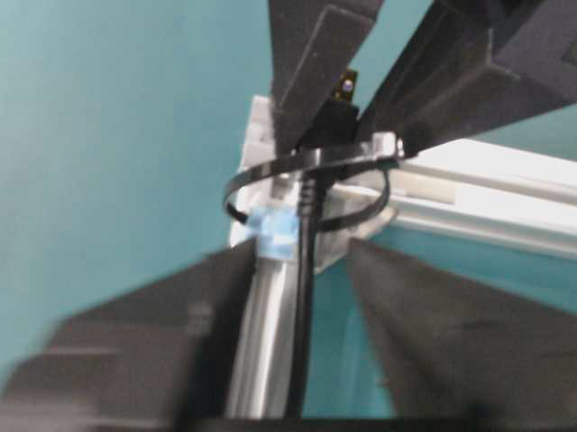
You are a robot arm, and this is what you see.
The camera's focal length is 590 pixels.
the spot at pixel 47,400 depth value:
0.066 m
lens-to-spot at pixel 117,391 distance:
0.068 m
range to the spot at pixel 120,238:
0.212 m
